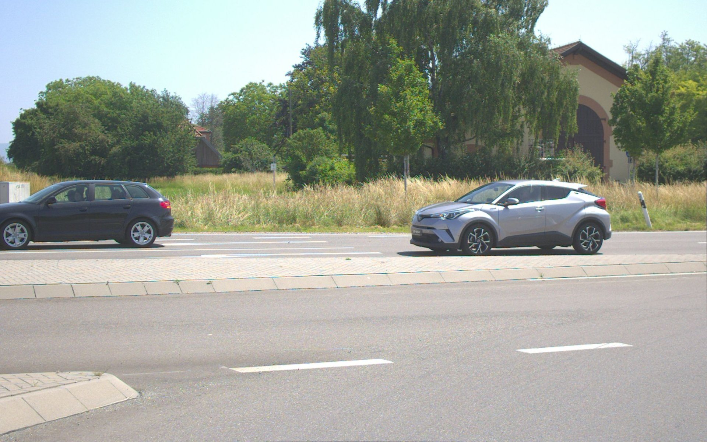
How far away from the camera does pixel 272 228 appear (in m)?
33.5

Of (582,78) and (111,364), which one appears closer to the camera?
(111,364)

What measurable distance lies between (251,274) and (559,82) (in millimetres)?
47665

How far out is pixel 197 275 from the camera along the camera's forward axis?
18.4 m

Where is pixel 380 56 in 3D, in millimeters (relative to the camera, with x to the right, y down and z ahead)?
(1601, -8826, 69880)

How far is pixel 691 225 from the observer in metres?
37.2

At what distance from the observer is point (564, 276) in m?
21.0

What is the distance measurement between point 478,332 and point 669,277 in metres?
8.67

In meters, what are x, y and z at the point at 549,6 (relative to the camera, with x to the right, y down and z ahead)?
(10.08, -10.64, 64.19)

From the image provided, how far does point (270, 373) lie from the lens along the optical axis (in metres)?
10.6

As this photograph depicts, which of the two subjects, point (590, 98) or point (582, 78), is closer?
point (582, 78)

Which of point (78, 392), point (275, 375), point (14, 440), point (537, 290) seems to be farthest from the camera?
point (537, 290)

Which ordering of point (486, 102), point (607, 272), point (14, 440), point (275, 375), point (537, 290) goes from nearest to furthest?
point (14, 440)
point (275, 375)
point (537, 290)
point (607, 272)
point (486, 102)

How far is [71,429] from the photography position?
7.99 meters

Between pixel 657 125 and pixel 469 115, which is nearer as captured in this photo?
pixel 657 125

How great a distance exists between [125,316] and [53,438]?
23.5ft

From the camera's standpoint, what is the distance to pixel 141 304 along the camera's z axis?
1595cm

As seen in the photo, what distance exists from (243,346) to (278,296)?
16.1ft

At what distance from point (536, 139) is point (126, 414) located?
64.3 m

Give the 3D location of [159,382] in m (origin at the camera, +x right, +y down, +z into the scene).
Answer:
(-1.52, 1.31, 10.03)

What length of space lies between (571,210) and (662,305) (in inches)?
346

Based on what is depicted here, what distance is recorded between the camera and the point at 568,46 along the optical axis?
74080 millimetres

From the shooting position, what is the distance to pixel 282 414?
28.2 ft
